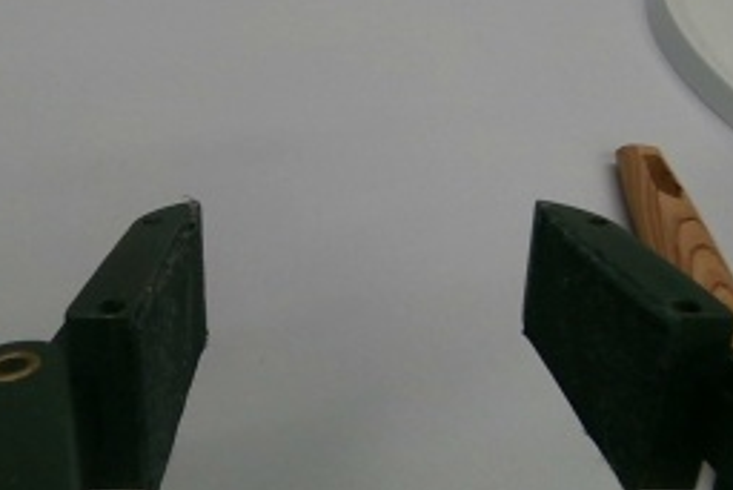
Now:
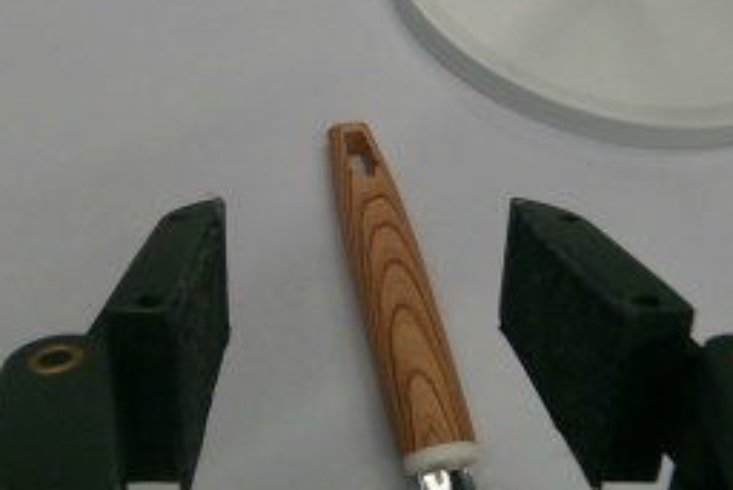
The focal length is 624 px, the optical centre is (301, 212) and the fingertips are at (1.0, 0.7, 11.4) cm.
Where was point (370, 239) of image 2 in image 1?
[690, 259]
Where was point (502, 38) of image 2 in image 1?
out of view
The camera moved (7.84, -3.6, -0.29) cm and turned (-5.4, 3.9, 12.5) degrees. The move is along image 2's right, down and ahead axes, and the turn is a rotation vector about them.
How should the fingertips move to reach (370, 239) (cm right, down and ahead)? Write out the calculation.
Same point in image 1: (690, 259)
Lens distortion: small
Without the rotation = (690, 259) rotated by (5.4, -3.9, -12.5) degrees = (629, 122)
Disparity in x = 629 - 370 = 259 px
Pixels from centre = 629 - 301 = 328 px
Depth = (focal length · move right - pixels from centre · move ahead) / disparity = (624 · 7.84 - 328 · (-0.29)) / 259 = (4892.16 - (-95.12)) / 259 = 4987.28 / 259 = 19.3 cm
Right of the camera = (x - centre x) · depth / focal length = (370 - 301) · 19.3 / 624 = 2.1 cm
Down from the camera = (y - centre y) · depth / focal length = (239 - 212) · 19.3 / 624 = 0.8 cm
From the fingertips = (right, down, depth) - fingertips = (2.1, 0.8, 19.3) - (1.0, 0.7, 11.4) = (1.1, 0.1, 7.9) cm
Is that point where the fingertips would close? no
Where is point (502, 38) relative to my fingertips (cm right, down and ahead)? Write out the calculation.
Same point in image 1: out of view, so can't triangulate
Estimated depth ≈ 25.5 cm
Right of the camera = (x - centre x) · depth / focal length = (502 - 301) · 25.5 / 624 = 8.2 cm
Down from the camera = (y - centre y) · depth / focal length = (38 - 212) · 25.5 / 624 = -7.1 cm
From the fingertips = (right, down, depth) - fingertips = (8.2, -7.1, 25.5) - (1.0, 0.7, 11.4) = (7.2, -7.8, 14.1) cm
Is that point where the fingertips would close? no
